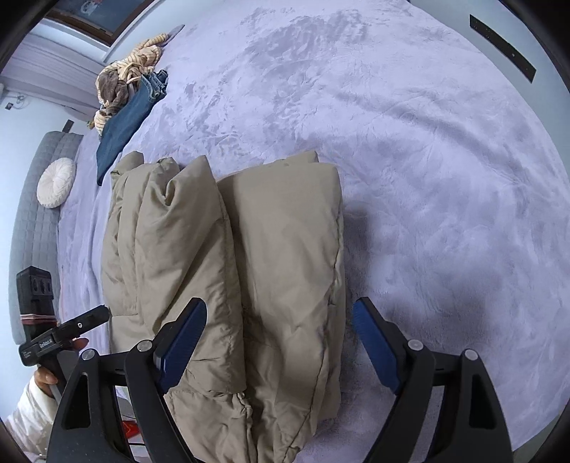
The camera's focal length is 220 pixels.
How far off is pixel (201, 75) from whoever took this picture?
36.1cm
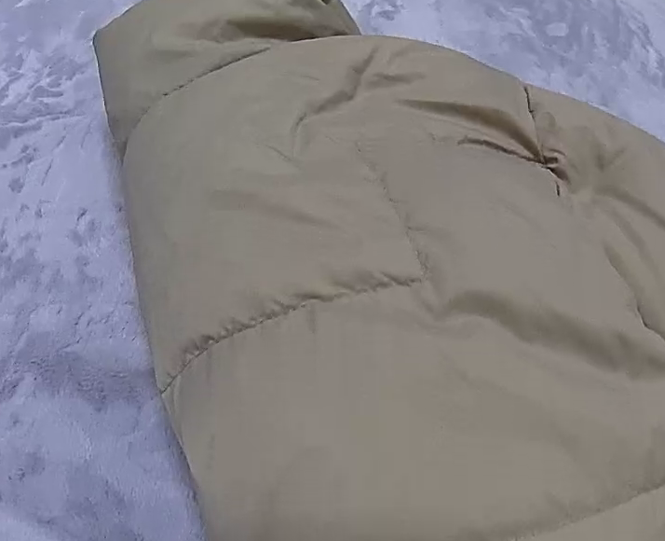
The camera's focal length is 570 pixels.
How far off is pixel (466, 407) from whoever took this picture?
15.0cm
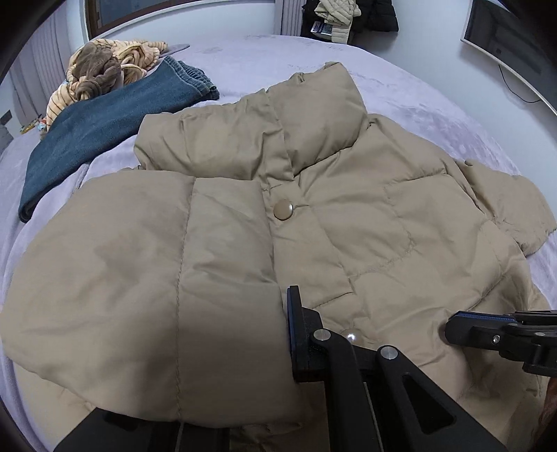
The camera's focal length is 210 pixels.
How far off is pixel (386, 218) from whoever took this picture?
15.2cm
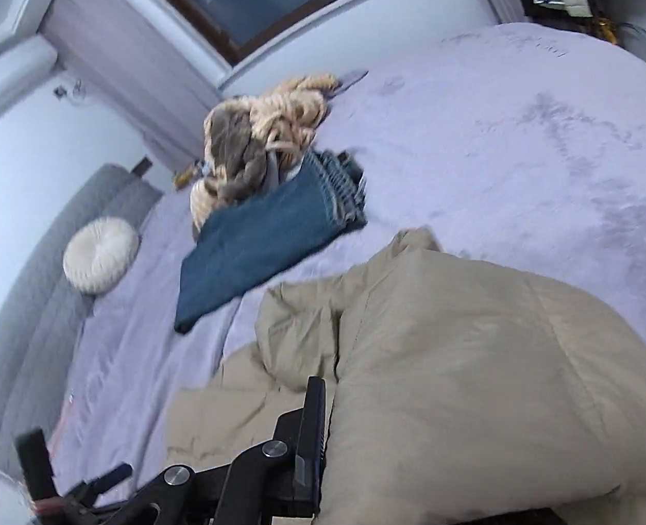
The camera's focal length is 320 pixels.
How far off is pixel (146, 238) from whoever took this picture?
132.7cm
